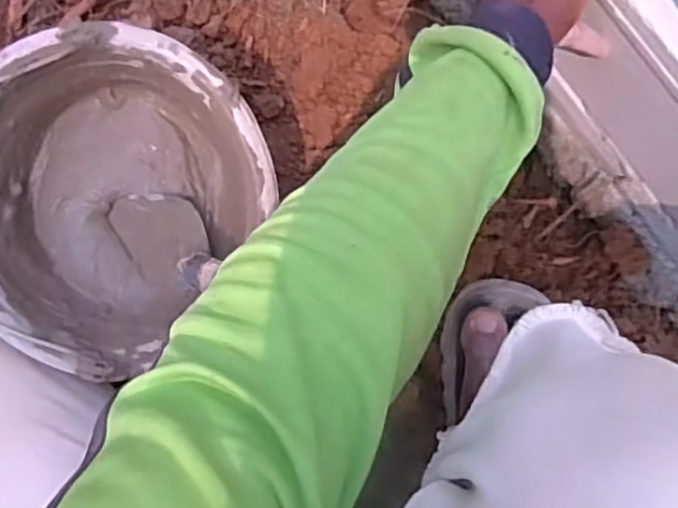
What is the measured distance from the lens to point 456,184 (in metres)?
0.346

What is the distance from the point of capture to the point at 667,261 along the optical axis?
2.228ft

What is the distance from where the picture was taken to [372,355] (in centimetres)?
28.7

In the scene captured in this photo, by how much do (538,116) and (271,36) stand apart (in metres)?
0.315

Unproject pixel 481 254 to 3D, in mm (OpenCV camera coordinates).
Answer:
(119, -3, 612)

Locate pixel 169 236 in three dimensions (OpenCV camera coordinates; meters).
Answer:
(-0.139, -0.017, 0.547)

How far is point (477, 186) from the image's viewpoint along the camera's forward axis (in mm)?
373

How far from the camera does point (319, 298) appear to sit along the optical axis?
0.941 feet

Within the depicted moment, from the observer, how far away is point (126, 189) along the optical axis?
56.6 centimetres

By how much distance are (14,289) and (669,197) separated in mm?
547

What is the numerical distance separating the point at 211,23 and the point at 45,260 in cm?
26.7

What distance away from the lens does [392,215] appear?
0.319 m

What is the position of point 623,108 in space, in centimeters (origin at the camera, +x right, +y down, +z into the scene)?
(23.6, -12.6, 60.0)

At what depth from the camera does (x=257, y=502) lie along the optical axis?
0.742 ft

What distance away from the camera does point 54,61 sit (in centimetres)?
47.2
